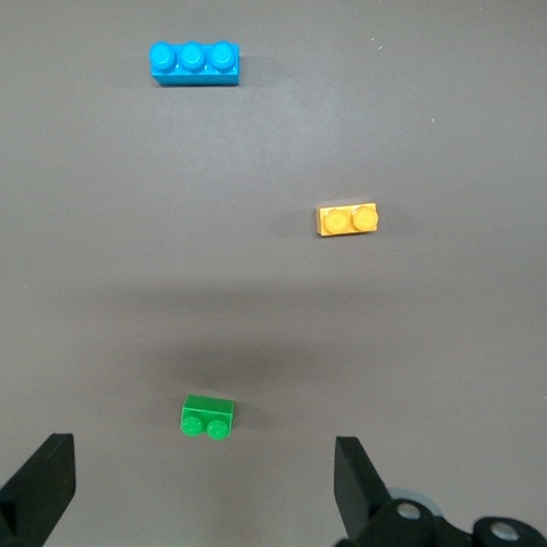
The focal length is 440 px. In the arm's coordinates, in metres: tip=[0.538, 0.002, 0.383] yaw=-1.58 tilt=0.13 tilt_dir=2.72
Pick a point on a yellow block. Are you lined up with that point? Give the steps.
Yellow block: pixel (343, 219)
Going straight down, the gripper lands at: (243, 262)
Gap right in the image ≈ 0.112 m
Gap up in the image ≈ 0.054 m
Image right, in the arm's axes = (cos(yaw), sin(yaw)) = (cos(-1.58), sin(-1.58)) = (-0.009, -1.000)
Image up, in the arm's axes = (-sin(yaw), cos(yaw)) = (1.000, -0.009)
Move = gap right · image right + gap up · image up = 0.112 · (-0.009, -1.000) + 0.054 · (1.000, -0.009) = (0.053, -0.112) m
Target = tip + move = (0.538, 0.002) + (0.053, -0.112) = (0.591, -0.110) m
Length of the move = √(0.053² + (-0.112)²) = 0.124 m
Lined up (within 0.02 m)? 0.124 ≥ 0.02, so no
